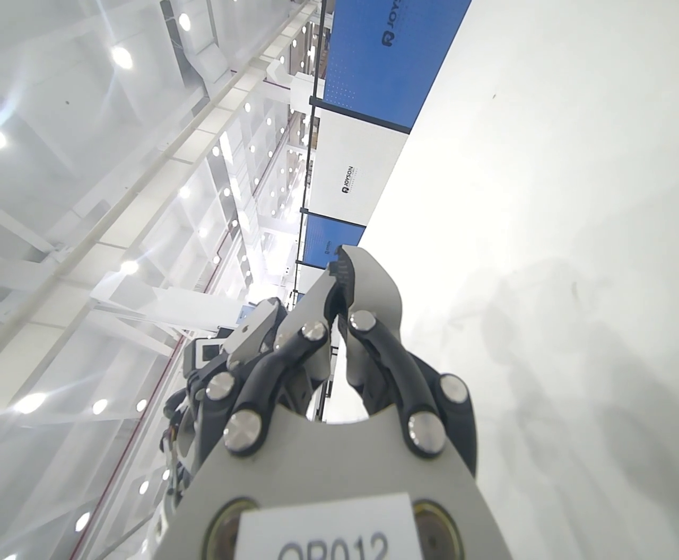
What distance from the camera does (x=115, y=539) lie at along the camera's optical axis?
4568 millimetres

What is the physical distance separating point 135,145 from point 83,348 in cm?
363.2

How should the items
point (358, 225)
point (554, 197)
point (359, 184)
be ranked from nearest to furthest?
point (554, 197) → point (359, 184) → point (358, 225)

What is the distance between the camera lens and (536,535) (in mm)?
91

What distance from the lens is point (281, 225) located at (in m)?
6.976

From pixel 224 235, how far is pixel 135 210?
2333 millimetres

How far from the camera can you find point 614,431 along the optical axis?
0.077 m

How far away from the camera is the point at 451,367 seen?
16.6 centimetres

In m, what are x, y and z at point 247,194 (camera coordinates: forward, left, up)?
(6.548, 2.568, 2.034)

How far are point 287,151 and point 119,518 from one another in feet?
30.388

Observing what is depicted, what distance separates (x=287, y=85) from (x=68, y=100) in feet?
14.788

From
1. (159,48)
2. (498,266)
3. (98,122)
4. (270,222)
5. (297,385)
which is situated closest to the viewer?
(297,385)

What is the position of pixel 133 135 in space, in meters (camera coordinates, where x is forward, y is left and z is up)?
(4.184, 3.697, 2.358)

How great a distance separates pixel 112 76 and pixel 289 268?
4.887m

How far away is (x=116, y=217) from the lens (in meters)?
4.162

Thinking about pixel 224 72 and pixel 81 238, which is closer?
pixel 81 238

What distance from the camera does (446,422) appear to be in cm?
6.6

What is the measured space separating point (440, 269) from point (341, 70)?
231.8 cm

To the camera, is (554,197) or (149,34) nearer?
(554,197)

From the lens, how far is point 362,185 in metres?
2.733

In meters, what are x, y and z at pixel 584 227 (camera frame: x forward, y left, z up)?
(0.103, -0.104, 0.018)

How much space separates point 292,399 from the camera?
80 millimetres
